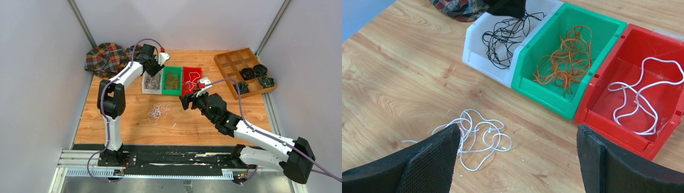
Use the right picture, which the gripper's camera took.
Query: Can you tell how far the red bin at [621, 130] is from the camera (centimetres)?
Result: 31.5
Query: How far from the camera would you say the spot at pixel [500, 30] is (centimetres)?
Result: 48.0
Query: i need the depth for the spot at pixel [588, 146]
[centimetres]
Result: 11.6
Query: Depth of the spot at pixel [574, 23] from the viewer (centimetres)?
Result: 42.3
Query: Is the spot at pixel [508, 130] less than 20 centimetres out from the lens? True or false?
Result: false
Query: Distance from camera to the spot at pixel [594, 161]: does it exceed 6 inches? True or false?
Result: false
